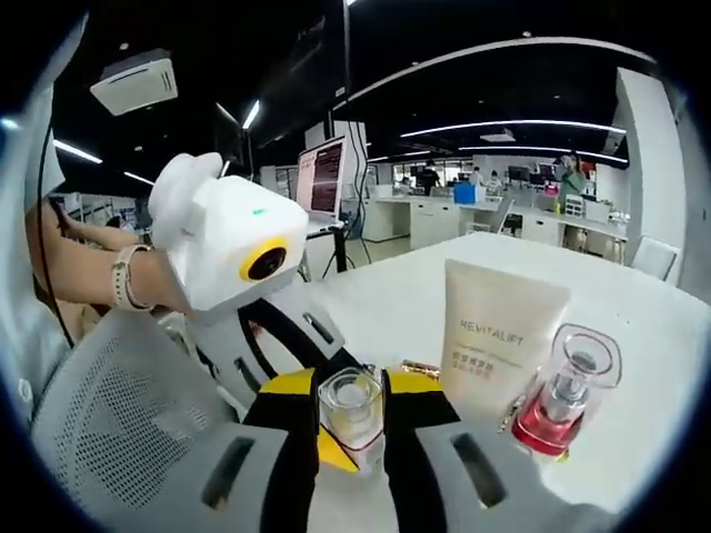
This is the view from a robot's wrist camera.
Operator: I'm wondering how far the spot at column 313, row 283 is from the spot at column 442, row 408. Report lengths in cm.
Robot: 52.0 cm
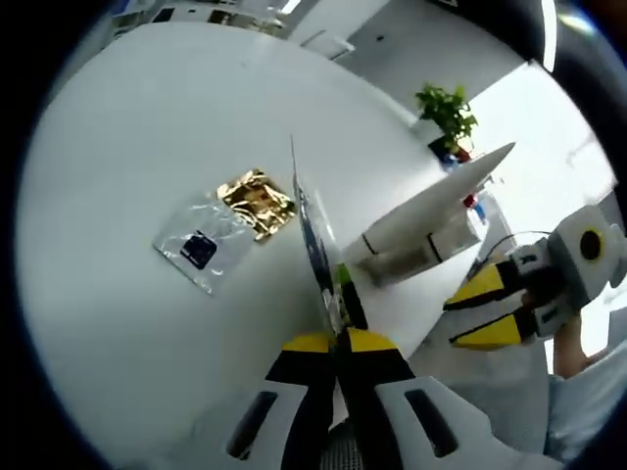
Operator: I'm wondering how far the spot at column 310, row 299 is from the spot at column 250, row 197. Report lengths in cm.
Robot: 10.3 cm
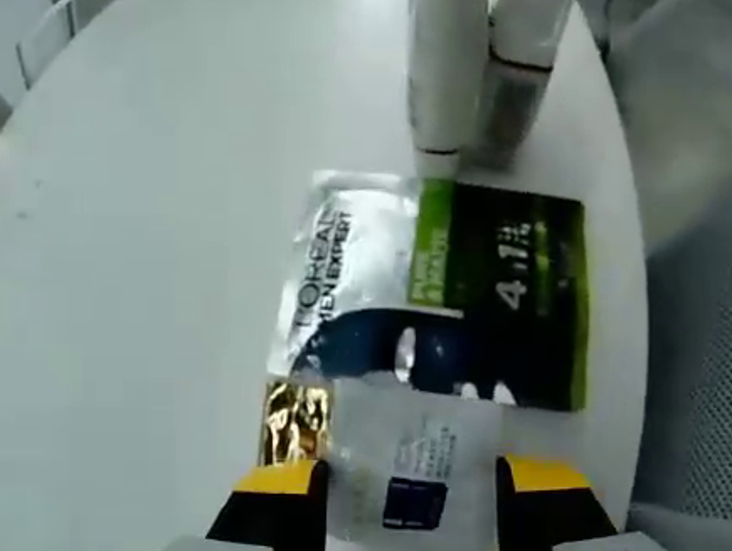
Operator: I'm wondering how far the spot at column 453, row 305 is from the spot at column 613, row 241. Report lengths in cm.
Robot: 10.7 cm
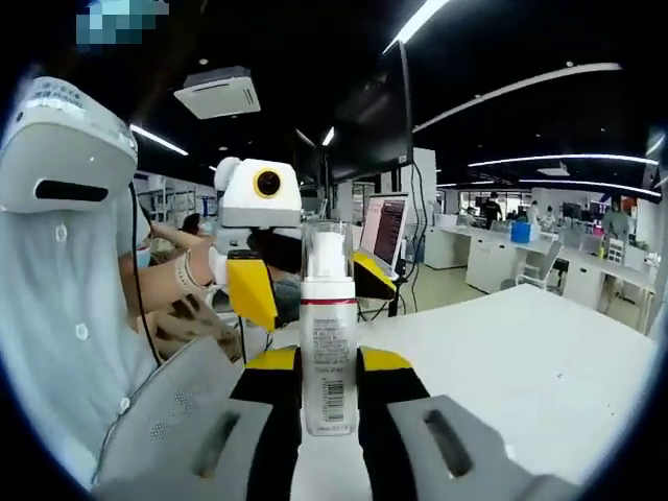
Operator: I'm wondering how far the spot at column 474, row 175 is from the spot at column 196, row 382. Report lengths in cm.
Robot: 615.7 cm
